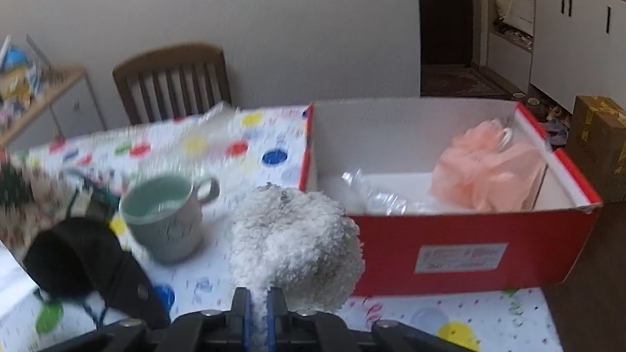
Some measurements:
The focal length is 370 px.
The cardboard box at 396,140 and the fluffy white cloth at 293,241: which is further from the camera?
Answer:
Between the fluffy white cloth at 293,241 and the cardboard box at 396,140, the one that lies farther from the camera is the cardboard box.
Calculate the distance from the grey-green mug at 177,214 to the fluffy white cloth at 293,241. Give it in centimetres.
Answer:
Going straight from the grey-green mug at 177,214 to the fluffy white cloth at 293,241 covers 24.3 cm.
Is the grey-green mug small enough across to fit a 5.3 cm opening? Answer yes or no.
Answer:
no
